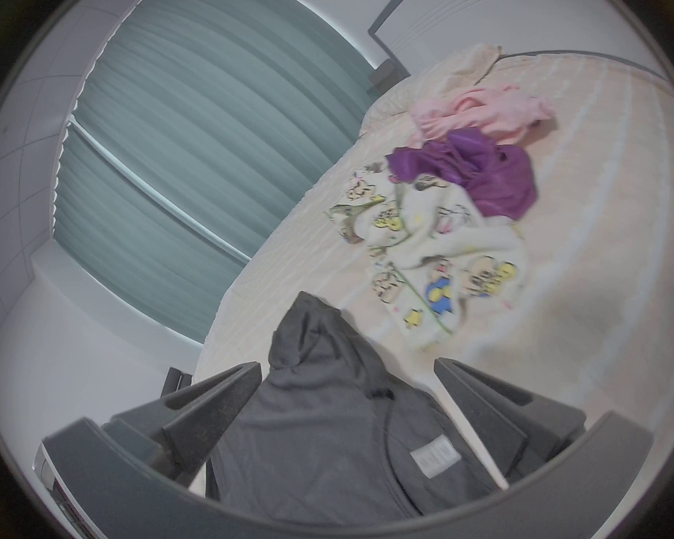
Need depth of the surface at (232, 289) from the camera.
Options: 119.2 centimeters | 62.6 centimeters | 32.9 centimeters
119.2 centimeters
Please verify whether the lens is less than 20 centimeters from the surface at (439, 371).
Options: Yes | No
Yes
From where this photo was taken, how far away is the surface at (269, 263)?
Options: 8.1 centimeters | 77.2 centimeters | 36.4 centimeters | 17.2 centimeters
77.2 centimeters
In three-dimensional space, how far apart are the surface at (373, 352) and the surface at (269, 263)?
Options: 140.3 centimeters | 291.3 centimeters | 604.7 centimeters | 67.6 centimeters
67.6 centimeters
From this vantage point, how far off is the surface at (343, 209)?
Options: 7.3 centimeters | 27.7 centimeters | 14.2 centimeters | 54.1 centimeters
27.7 centimeters
